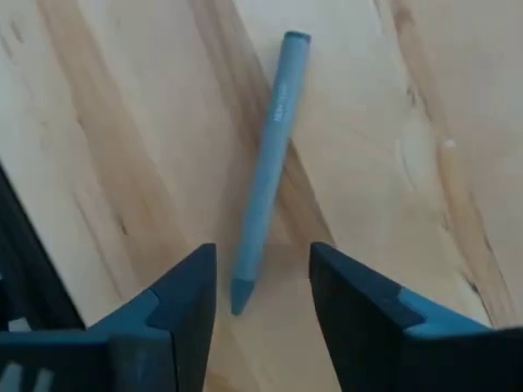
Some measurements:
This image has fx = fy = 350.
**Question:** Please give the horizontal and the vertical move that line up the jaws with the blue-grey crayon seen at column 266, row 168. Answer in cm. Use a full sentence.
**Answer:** Depth aside, aligning with the blue-grey crayon seen at column 266, row 168 needs a move of 0.1 centimeters to the left and 2.7 centimeters up.

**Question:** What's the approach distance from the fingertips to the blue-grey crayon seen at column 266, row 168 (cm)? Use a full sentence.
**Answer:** Moving straight along its axis, the tool tip reaches the level of the blue-grey crayon seen at column 266, row 168 after 0.7 centimeters.

